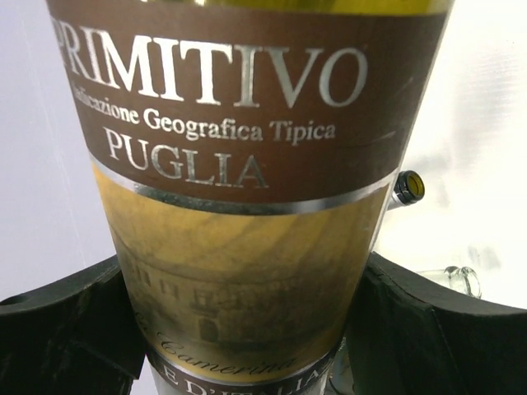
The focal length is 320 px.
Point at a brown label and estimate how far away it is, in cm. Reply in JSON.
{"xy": [211, 107], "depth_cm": 5.3}
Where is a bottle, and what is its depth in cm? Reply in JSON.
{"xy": [248, 123], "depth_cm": 5.3}
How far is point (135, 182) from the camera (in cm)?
6.4
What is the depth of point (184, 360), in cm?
8.6
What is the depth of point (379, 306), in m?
0.09
